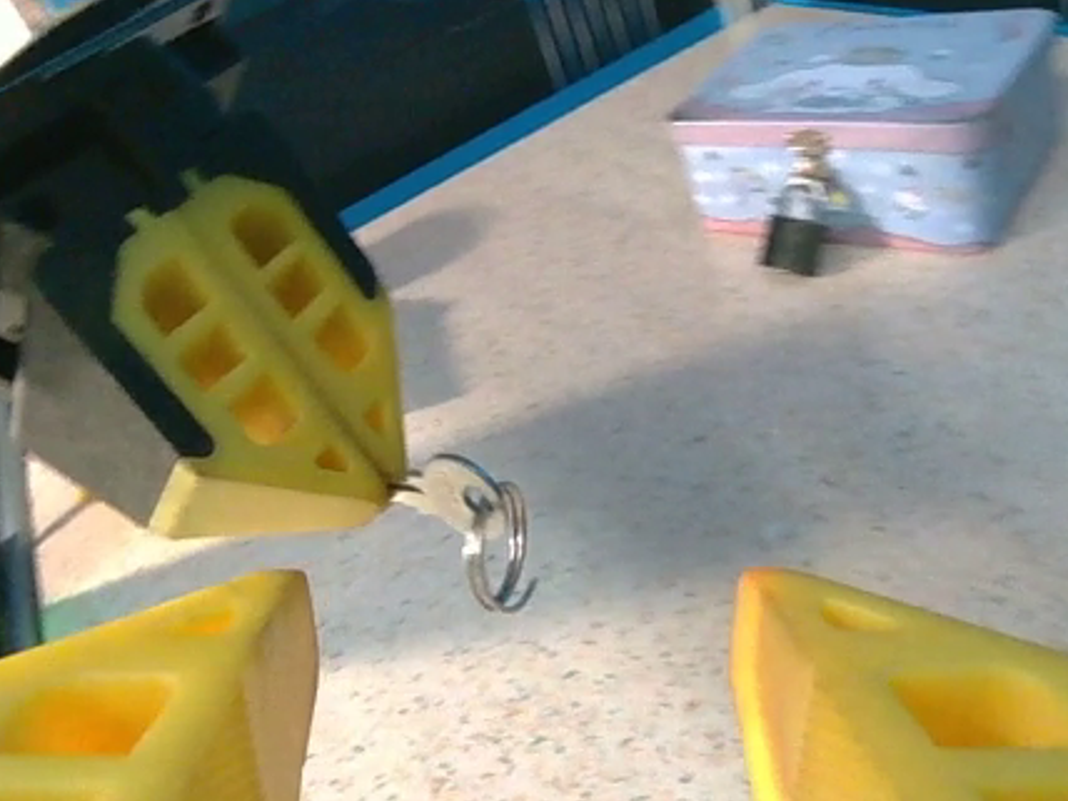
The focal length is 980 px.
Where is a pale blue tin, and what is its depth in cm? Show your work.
Pixel: (904, 108)
Edges: (675, 139), (1057, 128)
Apparent size = sqrt((1057 - 675)^2 + (139 - 128)^2) = 382 px
True size ≈ 20.1 cm
Distance from the camera = focal length * true size / apparent size = 980 * 20.1 / 382 = 51.6 cm
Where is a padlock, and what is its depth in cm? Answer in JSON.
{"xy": [794, 235], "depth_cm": 50.9}
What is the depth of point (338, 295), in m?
0.172
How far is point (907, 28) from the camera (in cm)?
55.0
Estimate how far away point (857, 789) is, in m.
0.062
